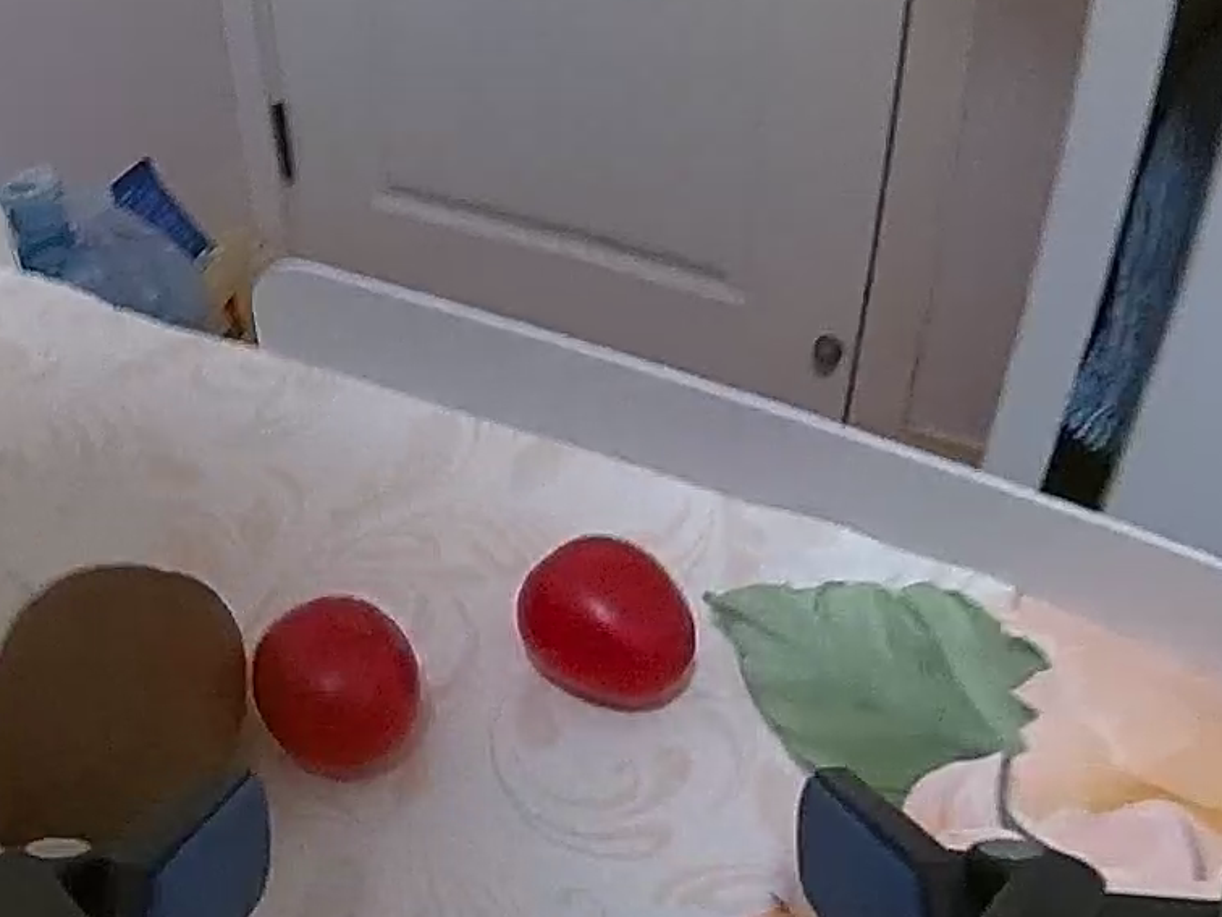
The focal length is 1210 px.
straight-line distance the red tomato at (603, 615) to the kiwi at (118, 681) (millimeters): 91
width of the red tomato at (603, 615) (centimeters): 3.1
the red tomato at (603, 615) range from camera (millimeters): 228
